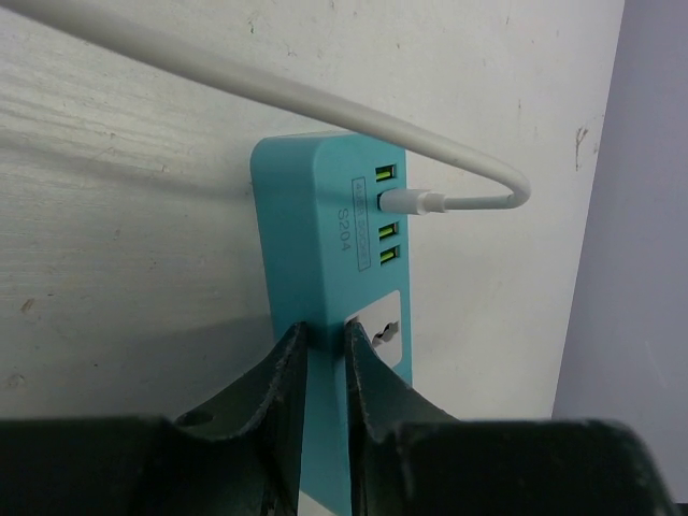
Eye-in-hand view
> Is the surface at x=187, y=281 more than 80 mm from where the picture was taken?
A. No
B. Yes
B
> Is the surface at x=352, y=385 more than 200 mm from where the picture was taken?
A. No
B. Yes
A
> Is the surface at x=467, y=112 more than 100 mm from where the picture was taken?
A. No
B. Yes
B
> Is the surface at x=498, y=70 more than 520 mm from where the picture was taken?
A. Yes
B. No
B
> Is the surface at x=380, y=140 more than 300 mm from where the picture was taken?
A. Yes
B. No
B
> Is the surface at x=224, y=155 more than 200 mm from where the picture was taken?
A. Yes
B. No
B
